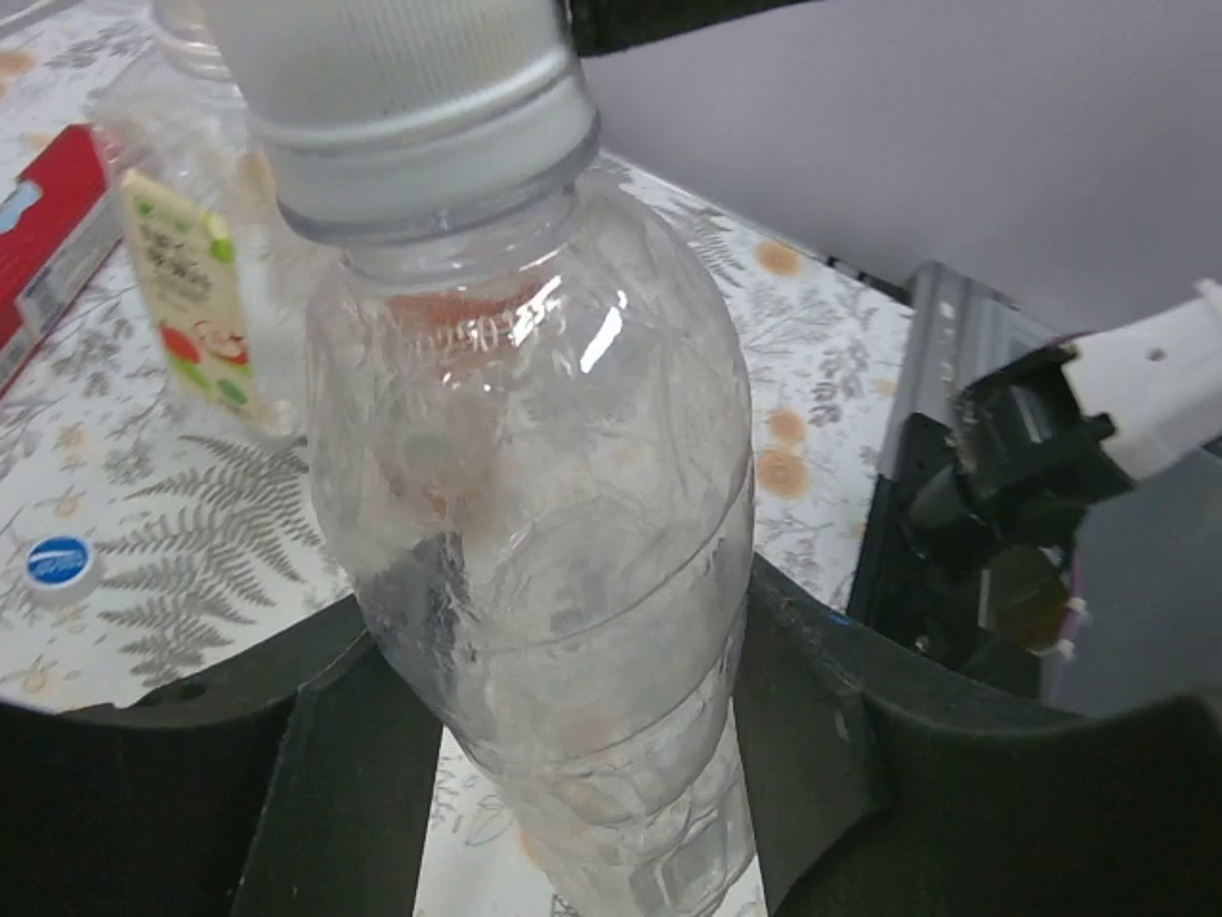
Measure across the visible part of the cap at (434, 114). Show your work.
Physical size ~ 3.0 cm
Edges: (251, 114), (594, 114)
Size in the image = 594 - 251 = 343 px
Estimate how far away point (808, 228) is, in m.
0.68
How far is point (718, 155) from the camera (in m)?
0.66
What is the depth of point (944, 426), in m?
0.55
